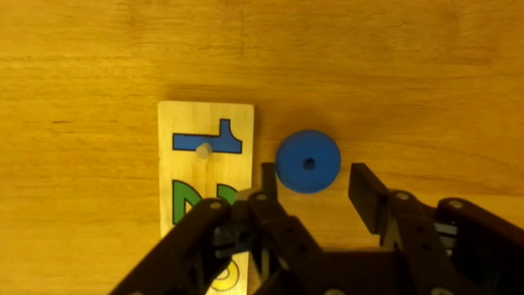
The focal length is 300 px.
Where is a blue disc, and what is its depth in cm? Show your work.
Position in the image: (307, 151)
Edges: (275, 161), (340, 161)
Size in pixels = 340 - 275 = 65 px
Real size: about 3.7 cm
Depth = focal length * real size / size in pixels = 300 * 3.7 / 65 = 17.1 cm
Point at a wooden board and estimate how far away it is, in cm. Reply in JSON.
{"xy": [188, 167], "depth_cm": 17.7}
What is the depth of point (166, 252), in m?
0.09
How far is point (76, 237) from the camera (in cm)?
19.6
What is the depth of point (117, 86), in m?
0.17
